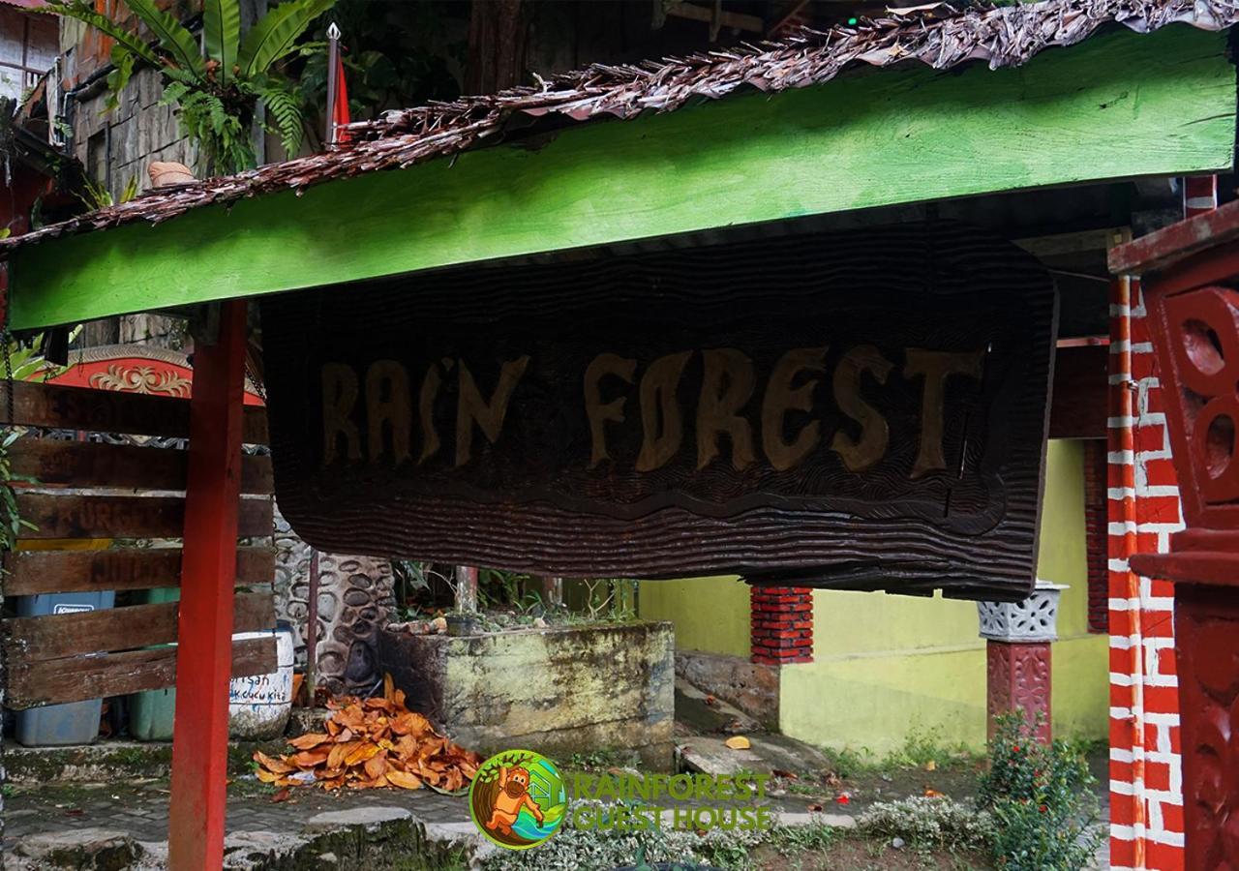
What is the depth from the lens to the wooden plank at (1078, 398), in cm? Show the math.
Edge pixels: (1079, 346), (1078, 439)
Real size parallel to the image plane ≈ 24.8 cm
Apparent size = √((1079 − 1078)² + (439 − 346)²) = 93 px
Focal length ≈ 1060 px
Distance from the camera = focal length × real size / apparent size = 1060 × 24.8 / 93 = 282.7 cm
